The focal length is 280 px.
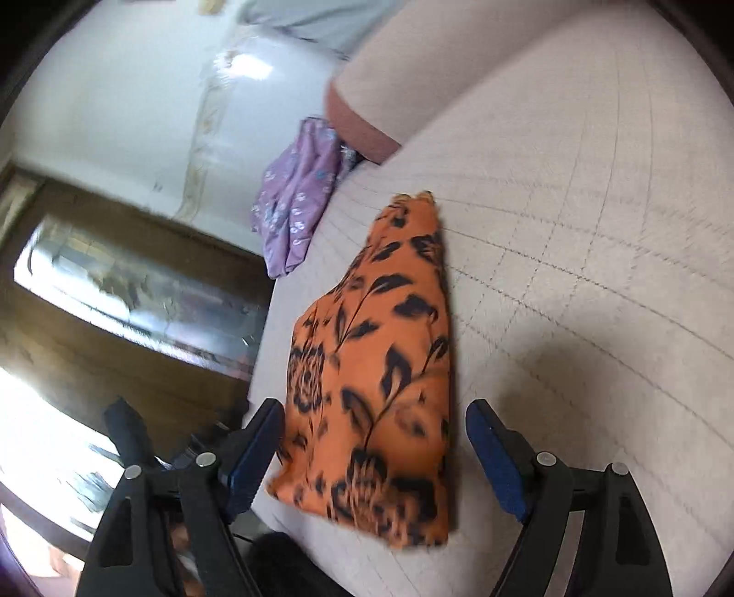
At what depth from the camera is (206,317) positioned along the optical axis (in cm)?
114.1

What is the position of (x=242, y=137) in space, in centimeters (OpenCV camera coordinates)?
(-48.3, -70.4, 85.5)

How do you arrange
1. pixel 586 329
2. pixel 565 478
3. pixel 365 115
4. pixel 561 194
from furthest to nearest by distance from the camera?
1. pixel 365 115
2. pixel 561 194
3. pixel 586 329
4. pixel 565 478

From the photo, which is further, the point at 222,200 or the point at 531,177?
the point at 222,200

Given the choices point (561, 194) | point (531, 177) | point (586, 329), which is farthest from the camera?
point (531, 177)

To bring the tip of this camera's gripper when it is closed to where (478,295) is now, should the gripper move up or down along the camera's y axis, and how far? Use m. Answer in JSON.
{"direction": "up", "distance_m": 0.055}

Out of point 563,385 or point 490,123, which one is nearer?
point 563,385

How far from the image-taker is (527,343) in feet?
0.496

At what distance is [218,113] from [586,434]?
48.32 inches

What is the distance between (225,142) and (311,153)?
536mm

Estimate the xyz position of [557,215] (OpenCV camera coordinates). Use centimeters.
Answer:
(14.1, -7.7, 16.6)

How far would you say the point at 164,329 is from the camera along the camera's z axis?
1.011 meters

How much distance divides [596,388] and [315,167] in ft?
2.511

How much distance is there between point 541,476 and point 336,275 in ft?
1.523

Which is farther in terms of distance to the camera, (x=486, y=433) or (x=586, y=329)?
(x=586, y=329)

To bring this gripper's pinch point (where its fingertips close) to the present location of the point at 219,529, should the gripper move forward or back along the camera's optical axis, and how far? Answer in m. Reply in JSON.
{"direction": "back", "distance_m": 0.085}

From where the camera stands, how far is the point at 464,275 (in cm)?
22.0

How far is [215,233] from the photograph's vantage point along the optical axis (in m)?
1.219

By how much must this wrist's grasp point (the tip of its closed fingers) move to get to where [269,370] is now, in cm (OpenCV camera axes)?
(-23.7, 8.5, 51.9)

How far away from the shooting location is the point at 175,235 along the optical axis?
1.092m

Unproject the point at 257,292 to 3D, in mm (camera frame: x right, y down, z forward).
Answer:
(-537, -133, 1311)

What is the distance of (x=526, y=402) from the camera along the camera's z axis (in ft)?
0.450

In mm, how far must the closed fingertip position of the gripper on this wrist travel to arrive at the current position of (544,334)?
108

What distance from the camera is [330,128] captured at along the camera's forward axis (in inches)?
23.24

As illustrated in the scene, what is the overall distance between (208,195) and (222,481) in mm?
1422

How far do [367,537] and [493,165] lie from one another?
1.288 feet

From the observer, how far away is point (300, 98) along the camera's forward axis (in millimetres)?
708
